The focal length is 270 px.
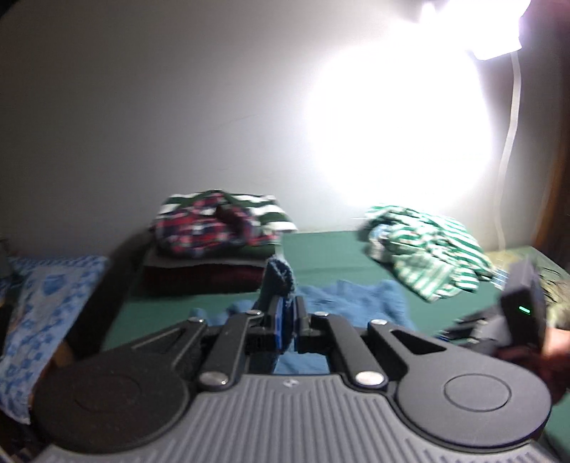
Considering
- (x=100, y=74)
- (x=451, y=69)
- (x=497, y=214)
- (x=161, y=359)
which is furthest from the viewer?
(x=497, y=214)

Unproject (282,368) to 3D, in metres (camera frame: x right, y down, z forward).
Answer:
(-0.014, 0.169, 0.313)

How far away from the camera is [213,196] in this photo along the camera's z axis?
51.9 centimetres

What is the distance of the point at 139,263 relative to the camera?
25.06 inches

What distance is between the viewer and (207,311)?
1.333 feet

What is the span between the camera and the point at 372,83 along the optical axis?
1.866ft

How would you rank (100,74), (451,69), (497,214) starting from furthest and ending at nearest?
(497,214)
(451,69)
(100,74)

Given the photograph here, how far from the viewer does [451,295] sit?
46.7 centimetres

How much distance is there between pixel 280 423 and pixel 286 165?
615 millimetres

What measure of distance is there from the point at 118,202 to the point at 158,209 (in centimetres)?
11.5

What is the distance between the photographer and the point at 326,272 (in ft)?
1.757

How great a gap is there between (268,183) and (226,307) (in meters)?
0.328

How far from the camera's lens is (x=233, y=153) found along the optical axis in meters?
0.583

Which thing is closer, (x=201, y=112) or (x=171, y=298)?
(x=171, y=298)

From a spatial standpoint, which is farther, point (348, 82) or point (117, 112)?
point (348, 82)

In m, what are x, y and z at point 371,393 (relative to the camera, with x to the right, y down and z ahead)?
(0.019, 0.039, 0.057)

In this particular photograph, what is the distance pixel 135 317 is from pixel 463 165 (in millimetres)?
975

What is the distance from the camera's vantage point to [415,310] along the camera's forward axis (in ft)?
1.428

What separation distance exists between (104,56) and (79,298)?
0.551m

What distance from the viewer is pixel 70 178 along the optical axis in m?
0.491

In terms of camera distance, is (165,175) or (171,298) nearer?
(171,298)

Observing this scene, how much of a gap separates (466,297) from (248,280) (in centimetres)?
44.3

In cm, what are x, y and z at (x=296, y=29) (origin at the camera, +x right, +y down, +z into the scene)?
(0.6, -48.3, 47.6)
